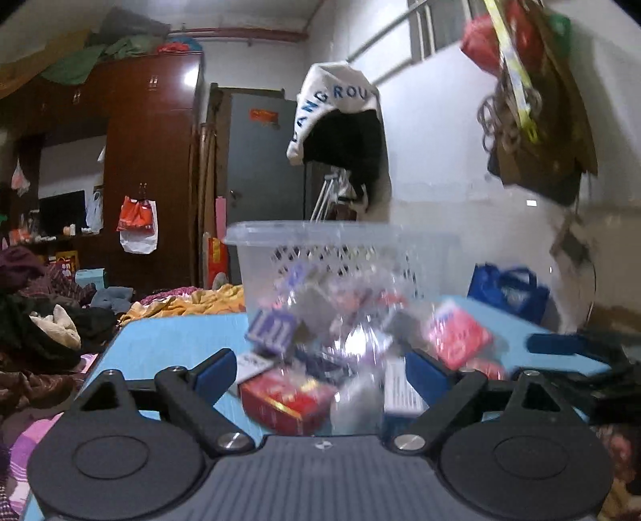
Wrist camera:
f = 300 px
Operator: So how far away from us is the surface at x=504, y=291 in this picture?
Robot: The surface at x=504, y=291 is at a depth of 72.5cm.
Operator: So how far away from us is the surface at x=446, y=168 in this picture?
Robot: The surface at x=446, y=168 is at a depth of 103.5cm.
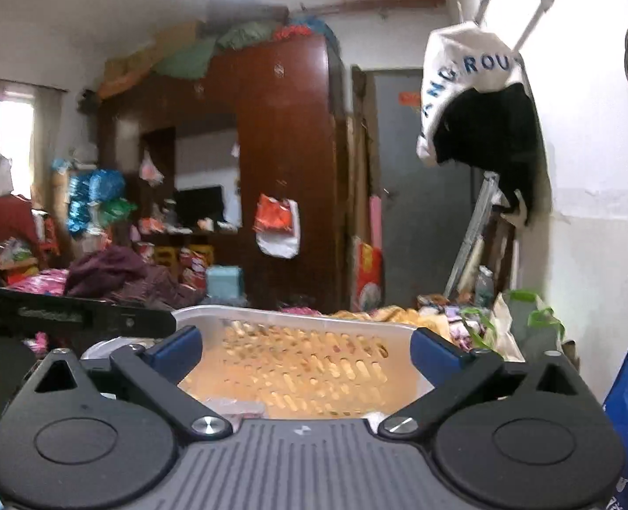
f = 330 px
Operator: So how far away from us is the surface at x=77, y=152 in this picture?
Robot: The surface at x=77, y=152 is at a depth of 281.0cm.
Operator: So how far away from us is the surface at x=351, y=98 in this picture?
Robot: The surface at x=351, y=98 is at a depth of 270.4cm.
